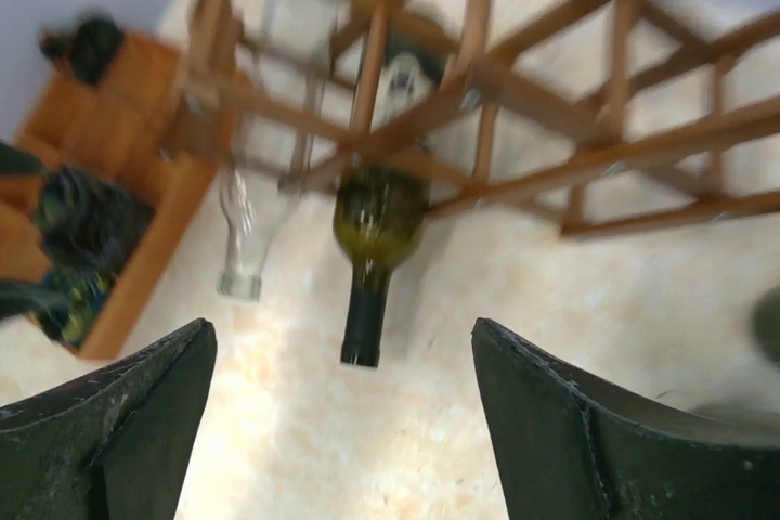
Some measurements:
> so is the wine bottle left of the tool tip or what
No
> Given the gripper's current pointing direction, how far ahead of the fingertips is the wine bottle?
18.5cm
